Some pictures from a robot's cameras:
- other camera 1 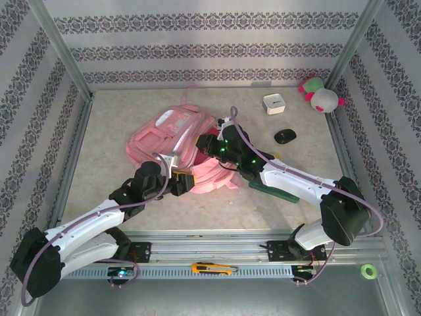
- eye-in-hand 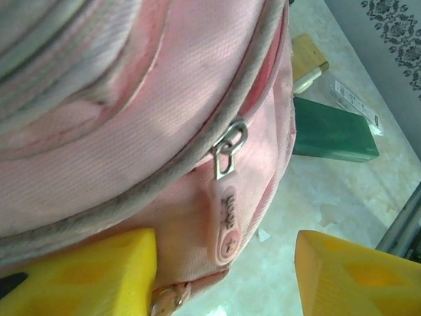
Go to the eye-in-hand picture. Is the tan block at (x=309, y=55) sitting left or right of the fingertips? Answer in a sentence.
Pretty sure it's right.

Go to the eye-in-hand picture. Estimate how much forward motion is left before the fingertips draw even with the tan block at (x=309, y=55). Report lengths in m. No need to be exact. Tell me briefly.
0.33 metres from the fingertips.

